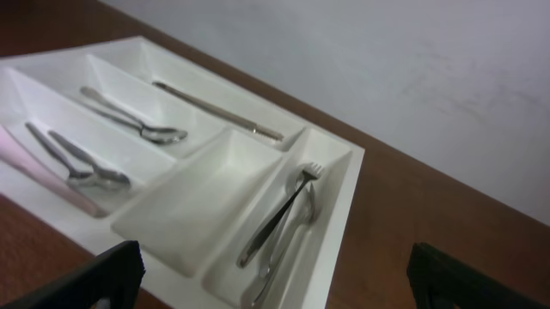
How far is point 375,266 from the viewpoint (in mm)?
321

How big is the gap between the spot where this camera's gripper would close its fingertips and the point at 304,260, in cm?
19.0

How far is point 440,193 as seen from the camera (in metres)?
0.51

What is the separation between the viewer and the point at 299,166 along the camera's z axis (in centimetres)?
42.3

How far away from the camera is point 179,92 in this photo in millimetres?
481

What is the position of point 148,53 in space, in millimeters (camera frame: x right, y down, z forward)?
(-218, -176, 487)

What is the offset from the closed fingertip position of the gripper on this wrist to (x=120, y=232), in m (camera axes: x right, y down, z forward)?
(-0.122, 0.029, 0.129)

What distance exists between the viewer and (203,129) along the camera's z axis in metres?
0.38

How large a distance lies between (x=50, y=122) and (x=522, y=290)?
0.64 m

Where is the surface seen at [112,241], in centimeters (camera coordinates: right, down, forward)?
(-11.4, 6.3, 19.7)

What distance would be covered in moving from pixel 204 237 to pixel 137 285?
195 millimetres

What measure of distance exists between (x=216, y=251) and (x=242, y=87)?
437mm

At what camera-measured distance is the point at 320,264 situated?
0.752 ft

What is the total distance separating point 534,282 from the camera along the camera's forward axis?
1.279ft

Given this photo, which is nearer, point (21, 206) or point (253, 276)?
point (21, 206)

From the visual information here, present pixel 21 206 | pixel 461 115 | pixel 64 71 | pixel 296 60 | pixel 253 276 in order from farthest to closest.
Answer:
pixel 296 60, pixel 461 115, pixel 64 71, pixel 253 276, pixel 21 206

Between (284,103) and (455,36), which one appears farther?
(284,103)

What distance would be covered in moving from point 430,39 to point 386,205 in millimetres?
310

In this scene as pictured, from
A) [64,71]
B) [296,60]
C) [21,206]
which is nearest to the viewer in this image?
[21,206]

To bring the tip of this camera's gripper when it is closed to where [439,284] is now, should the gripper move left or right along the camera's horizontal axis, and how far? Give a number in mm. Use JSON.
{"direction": "right", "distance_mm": 47}

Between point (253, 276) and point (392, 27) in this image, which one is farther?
point (392, 27)

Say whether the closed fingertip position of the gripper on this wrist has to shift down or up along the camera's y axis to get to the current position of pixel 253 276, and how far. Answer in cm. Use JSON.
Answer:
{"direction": "down", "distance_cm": 8.2}

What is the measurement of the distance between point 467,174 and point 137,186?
60.4 cm

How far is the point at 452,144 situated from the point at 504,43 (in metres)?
0.19

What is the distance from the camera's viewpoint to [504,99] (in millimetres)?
483

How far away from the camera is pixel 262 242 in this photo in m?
0.29

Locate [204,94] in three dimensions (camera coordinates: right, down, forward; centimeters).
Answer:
(-11.5, -10.0, 47.6)
